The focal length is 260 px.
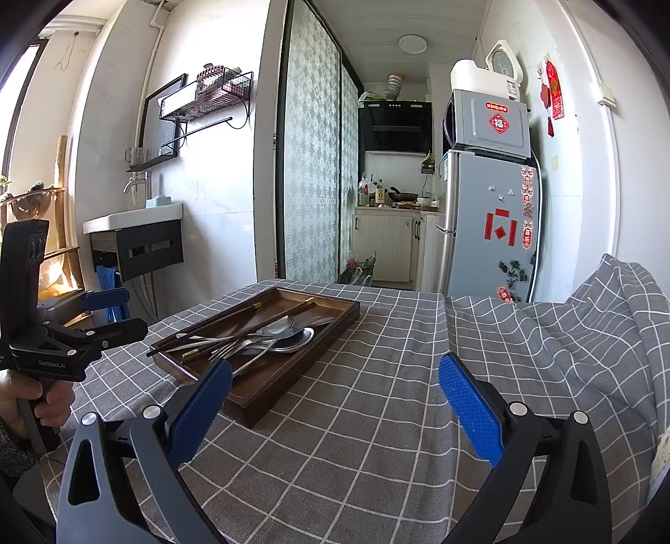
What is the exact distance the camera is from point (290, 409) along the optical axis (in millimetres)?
222

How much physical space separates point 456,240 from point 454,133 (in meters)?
0.410

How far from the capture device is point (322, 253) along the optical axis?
1.650 meters

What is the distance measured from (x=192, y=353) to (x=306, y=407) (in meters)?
0.155

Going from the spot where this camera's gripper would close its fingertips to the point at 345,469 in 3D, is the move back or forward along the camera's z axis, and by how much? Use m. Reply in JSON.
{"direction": "forward", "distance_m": 0.029}

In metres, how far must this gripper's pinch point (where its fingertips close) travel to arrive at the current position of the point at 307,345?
0.168

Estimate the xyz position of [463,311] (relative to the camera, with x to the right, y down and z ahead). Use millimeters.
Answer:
(247, 55, 445)

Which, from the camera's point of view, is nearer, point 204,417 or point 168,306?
point 204,417

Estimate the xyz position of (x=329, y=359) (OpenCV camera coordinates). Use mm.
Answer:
(-6, 96, 310)

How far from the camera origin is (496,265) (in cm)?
83.3

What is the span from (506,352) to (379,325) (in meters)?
0.205

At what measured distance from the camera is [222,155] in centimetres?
78.2

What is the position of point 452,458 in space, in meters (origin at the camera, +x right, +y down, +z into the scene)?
(0.096, 0.143, 0.155)

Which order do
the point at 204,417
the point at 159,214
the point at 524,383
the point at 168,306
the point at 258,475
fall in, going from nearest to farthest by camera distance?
the point at 204,417
the point at 258,475
the point at 524,383
the point at 159,214
the point at 168,306

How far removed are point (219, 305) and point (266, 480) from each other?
0.377m

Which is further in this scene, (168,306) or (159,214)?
(168,306)

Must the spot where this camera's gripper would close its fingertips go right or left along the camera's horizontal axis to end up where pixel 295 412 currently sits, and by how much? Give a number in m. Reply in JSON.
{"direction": "left", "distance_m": 0.038}

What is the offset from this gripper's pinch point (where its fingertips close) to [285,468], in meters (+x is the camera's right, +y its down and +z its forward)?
(-0.038, 0.106, 0.027)

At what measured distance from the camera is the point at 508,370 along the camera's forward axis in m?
0.261

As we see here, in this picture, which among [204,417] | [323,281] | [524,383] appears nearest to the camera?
[204,417]

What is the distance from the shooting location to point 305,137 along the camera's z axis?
1194mm

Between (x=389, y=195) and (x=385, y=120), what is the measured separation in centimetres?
81.8

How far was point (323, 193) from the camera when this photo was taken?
154.2 cm

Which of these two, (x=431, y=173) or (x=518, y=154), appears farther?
(x=431, y=173)

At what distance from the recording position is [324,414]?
0.722ft

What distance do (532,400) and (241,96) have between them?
3.379 feet

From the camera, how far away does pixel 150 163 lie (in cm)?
84.2
